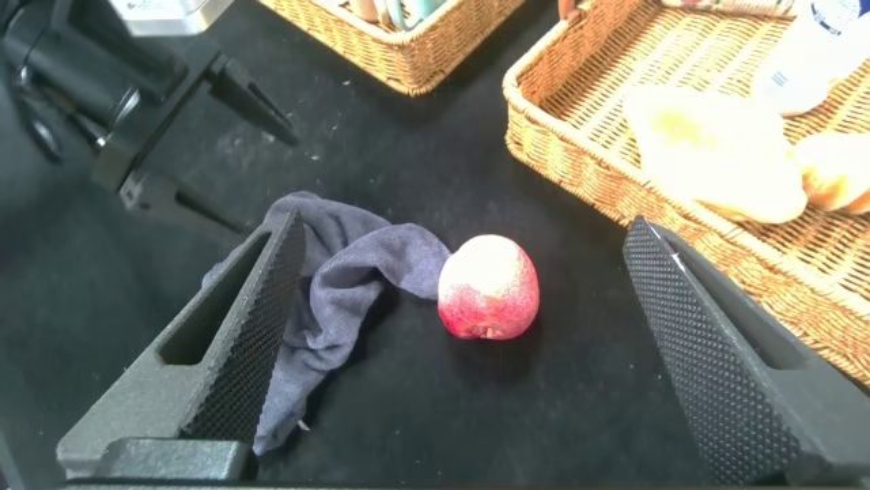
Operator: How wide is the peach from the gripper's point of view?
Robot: ~0.066 meters.
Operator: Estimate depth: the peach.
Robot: ~0.275 meters.
